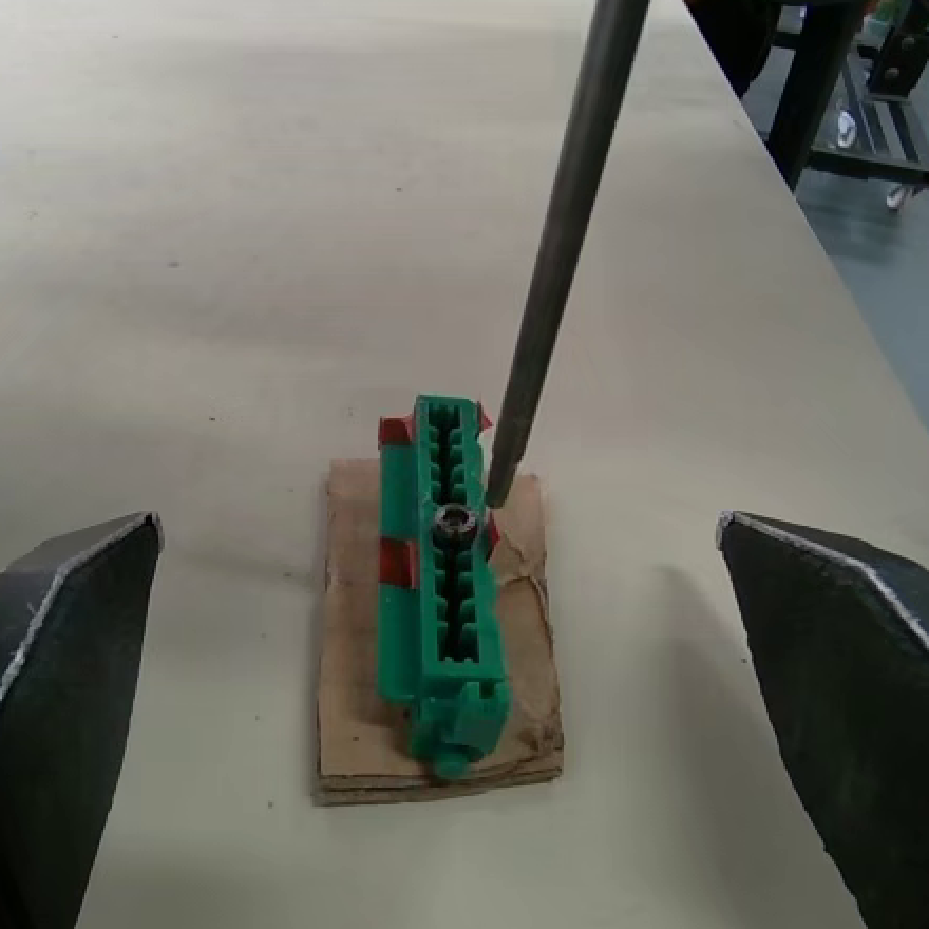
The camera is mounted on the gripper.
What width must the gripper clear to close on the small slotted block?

0.013m

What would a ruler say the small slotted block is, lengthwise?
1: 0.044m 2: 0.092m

1: 0.044m

